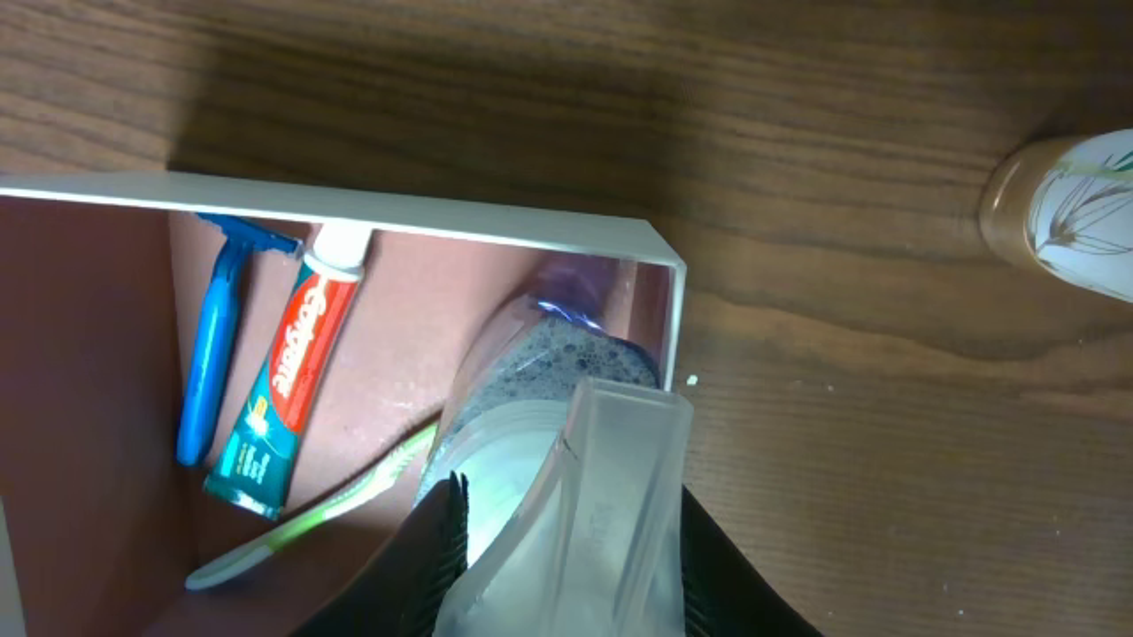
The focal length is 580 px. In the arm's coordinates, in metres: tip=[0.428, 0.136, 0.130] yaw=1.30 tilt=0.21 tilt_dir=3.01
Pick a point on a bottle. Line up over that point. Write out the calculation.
Bottle: at (1055, 204)
Where the gripper would land: (559, 526)
Error right in the image: about 0.148 m
Error up in the image: about 0.050 m
Image right, in the arm's axes = (cos(yaw), sin(yaw)) = (cos(1.30), sin(1.30)) = (0.267, 0.964)
Image up, in the arm's axes = (-sin(yaw), cos(yaw)) = (-0.964, 0.267)
Move = error right * image right + error up * image up = 0.148 * (0.267, 0.964) + 0.050 * (-0.964, 0.267) = (-0.009, 0.156) m
Target = tip + move = (0.428, 0.136) + (-0.009, 0.156) = (0.419, 0.292) m
Length of the move = sqrt((-0.009)^2 + 0.156^2) = 0.156 m
Already lined up (within 0.02 m)? 0.156 >= 0.02, so no
